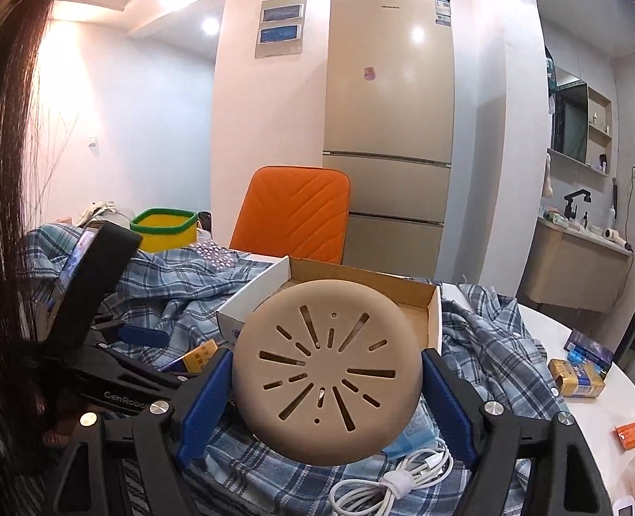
true distance the surface at 481,266 to the surface at 370,437: 51in
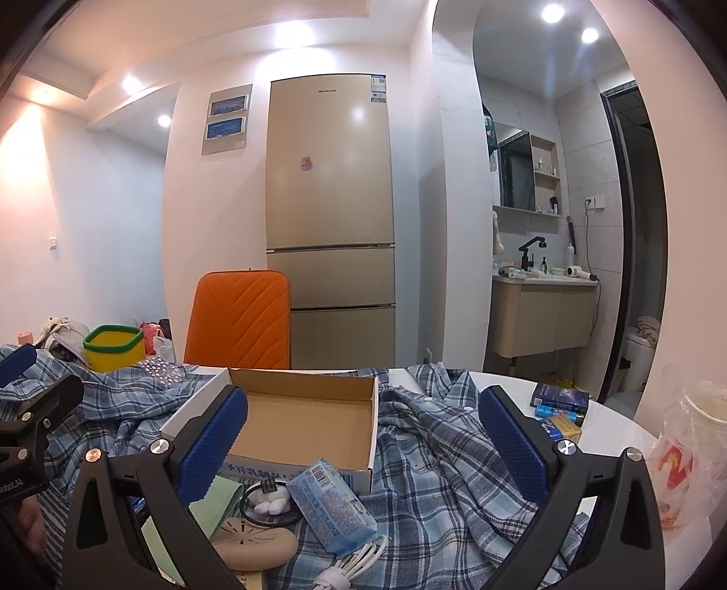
true distance the surface at 300,400 to the surface at 195,143: 73in
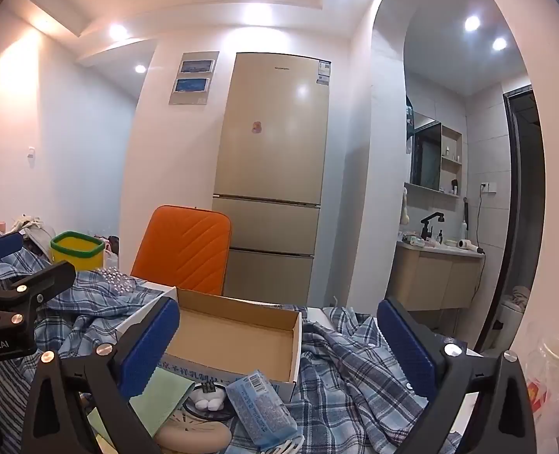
true distance the surface at 371,194 to the surface at 141,311: 46in
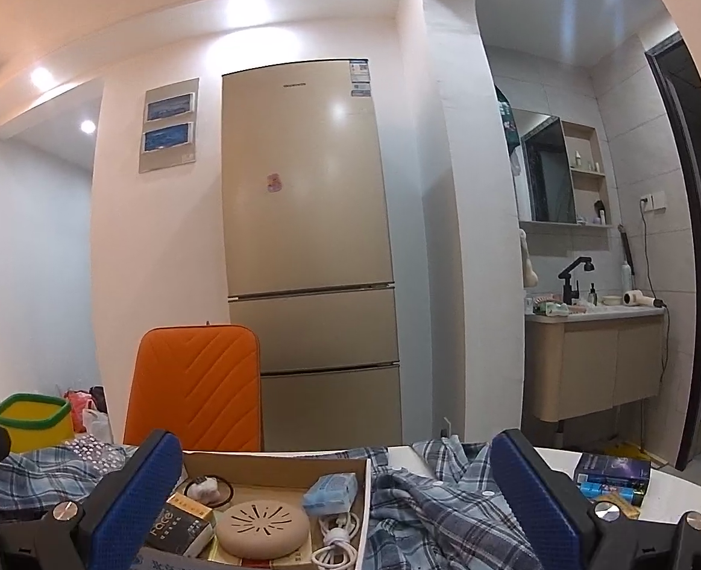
true distance the surface at 490,108 to the surface at 304,131: 28in
